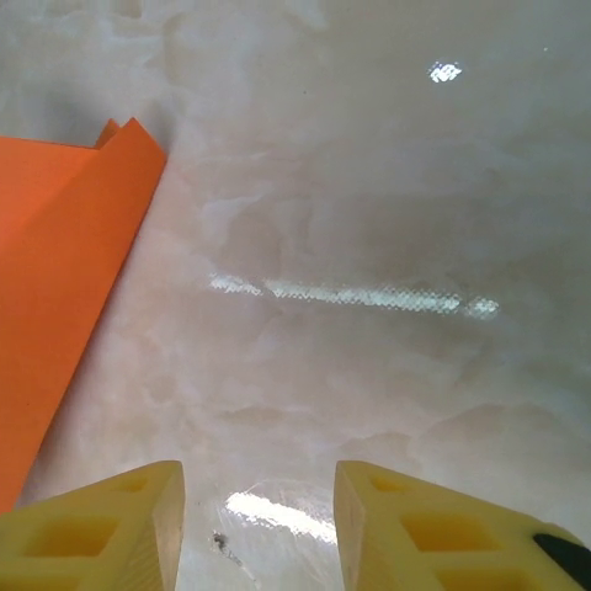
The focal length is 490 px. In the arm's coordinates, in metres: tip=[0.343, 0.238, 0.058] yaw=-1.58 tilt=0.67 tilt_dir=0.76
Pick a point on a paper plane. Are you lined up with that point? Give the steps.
Paper plane: pixel (11, 320)
Spot straight below the gripper: (343, 427)
Gap right in the image ≈ -0.098 m
Gap up in the image ≈ 0.029 m
Image right, in the arm's axes = (cos(yaw), sin(yaw)) = (cos(-1.58), sin(-1.58)) = (-0.009, -1.000)
Image up, in the arm's axes = (-sin(yaw), cos(yaw)) = (1.000, -0.009)
Move = gap right * image right + gap up * image up = -0.098 * (-0.009, -1.000) + 0.029 * (1.000, -0.009) = (0.030, 0.098) m
New position = tip + move = (0.343, 0.238) + (0.030, 0.098) = (0.373, 0.336) m
Distance to move = sqrt(0.030^2 + 0.098^2) = 0.102 m
Lined up (within 0.02 m)? 0.102 >= 0.02, so no
